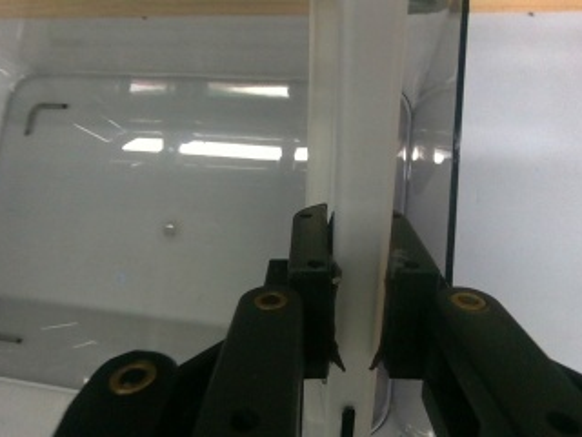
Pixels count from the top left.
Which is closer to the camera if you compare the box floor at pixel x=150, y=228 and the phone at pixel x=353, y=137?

The phone is closer to the camera.

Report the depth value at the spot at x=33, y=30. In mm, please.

Estimated at 235 mm.

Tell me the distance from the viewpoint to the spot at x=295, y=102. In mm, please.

Estimated at 200 mm.

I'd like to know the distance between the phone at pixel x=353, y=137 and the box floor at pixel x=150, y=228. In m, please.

About 0.158 m, straight-line.

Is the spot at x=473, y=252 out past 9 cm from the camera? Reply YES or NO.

YES

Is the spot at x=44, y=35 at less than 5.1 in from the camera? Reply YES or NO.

NO

